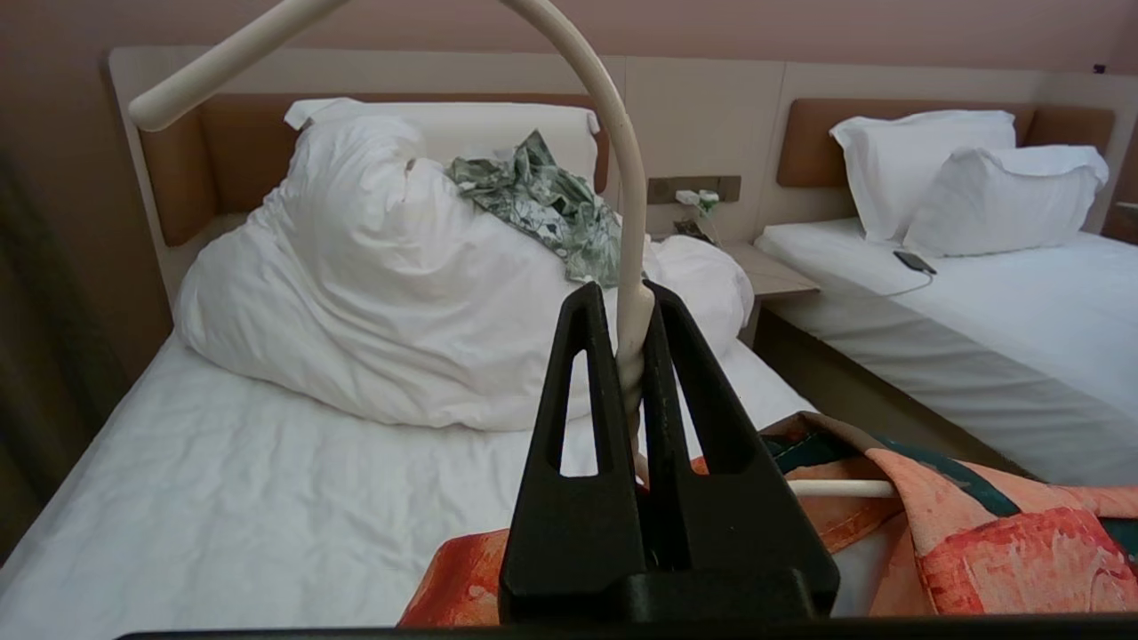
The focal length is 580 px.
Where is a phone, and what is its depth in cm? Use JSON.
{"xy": [910, 259], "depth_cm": 172.3}
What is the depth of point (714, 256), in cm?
131.2
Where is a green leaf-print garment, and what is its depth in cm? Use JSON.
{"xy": [535, 196], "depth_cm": 99.2}
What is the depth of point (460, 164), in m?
1.031
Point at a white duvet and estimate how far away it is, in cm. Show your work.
Location: (373, 300)
Endpoints: (338, 408), (427, 159)
Size in the image = √((427 - 338)² + (408 - 159)²) = 264 px
Actual size ≈ 44.8 cm
Depth = focal length · actual size / size in the image = 580 · 44.8 / 264 = 98.4 cm
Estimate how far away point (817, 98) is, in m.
1.932
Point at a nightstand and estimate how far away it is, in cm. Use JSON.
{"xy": [780, 283], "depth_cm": 175.4}
